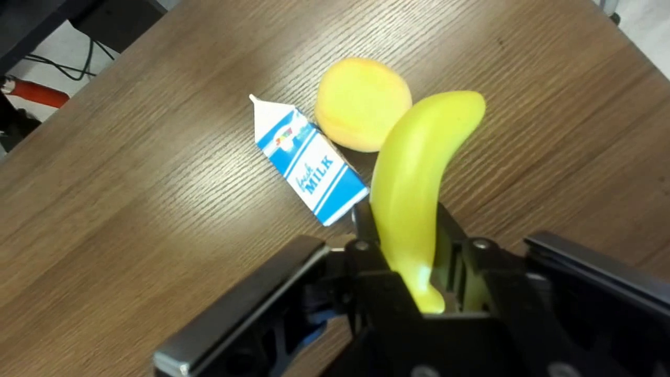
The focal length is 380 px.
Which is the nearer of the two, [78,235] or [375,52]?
[375,52]

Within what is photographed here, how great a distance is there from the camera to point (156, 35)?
32.5 cm

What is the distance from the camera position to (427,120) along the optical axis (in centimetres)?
16.0

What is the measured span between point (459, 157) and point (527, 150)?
0.164ft

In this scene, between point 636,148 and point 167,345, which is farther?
point 636,148

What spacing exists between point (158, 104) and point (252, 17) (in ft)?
0.351

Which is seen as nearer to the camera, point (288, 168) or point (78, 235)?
point (288, 168)

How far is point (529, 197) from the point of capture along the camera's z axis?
0.288 metres

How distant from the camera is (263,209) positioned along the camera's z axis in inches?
12.22

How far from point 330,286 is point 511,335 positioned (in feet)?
0.177

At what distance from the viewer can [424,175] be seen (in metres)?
0.156

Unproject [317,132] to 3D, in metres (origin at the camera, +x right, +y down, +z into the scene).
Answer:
(-0.013, -0.040, 0.263)

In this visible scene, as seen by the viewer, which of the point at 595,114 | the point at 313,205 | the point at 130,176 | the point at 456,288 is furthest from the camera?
the point at 130,176

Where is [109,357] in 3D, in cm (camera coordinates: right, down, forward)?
(-19.1, 14.0, 32.2)

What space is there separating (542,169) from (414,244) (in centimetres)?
18.5

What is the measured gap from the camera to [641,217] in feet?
0.917

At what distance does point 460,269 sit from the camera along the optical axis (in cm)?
13.6

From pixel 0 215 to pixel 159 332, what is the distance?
17.7 centimetres

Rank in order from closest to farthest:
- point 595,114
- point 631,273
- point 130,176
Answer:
point 631,273 → point 595,114 → point 130,176

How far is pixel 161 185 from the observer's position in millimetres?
321

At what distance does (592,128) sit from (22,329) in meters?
0.492

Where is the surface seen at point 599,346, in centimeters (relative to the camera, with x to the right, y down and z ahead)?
(7.2, 4.3, 10.6)

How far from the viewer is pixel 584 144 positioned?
0.285 m
